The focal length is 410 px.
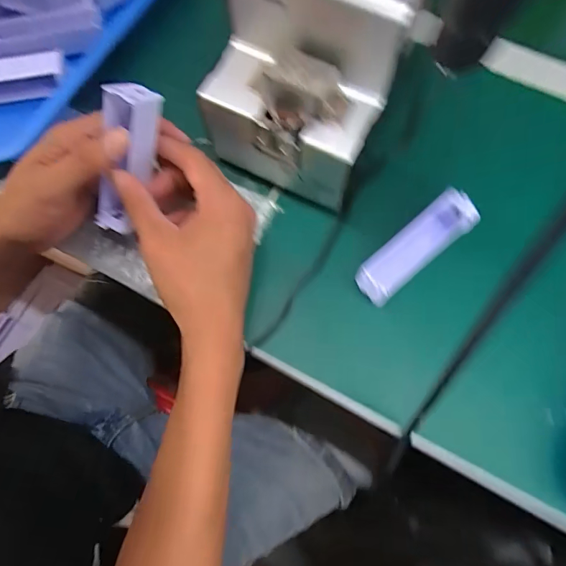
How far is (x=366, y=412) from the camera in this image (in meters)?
0.311

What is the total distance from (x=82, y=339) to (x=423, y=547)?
46.5 centimetres

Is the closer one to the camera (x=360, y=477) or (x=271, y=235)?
(x=271, y=235)

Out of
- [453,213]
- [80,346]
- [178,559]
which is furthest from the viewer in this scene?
[80,346]

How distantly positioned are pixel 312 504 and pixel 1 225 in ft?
1.373

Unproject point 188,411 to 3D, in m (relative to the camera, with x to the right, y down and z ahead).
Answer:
(-0.064, 0.087, 0.277)

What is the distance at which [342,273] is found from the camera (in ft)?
1.065

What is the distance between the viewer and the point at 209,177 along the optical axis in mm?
280

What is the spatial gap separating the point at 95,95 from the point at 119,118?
0.598ft

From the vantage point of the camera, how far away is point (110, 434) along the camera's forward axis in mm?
442

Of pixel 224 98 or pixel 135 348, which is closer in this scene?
pixel 224 98

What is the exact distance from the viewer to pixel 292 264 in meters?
0.334

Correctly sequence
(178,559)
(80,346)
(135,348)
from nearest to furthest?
(178,559)
(80,346)
(135,348)

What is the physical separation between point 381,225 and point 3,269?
30.1 centimetres

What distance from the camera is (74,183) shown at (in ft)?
0.914

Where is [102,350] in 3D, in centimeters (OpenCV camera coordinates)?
(-22.9, 8.5, 51.8)

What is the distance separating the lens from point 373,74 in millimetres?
289

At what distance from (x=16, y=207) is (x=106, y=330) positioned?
0.286m

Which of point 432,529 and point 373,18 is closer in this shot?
point 373,18

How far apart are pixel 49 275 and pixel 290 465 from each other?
0.845 metres

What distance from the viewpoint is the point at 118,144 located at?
0.288m

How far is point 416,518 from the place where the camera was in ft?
1.513

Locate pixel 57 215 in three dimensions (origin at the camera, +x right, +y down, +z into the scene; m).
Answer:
(-0.159, -0.048, 0.287)
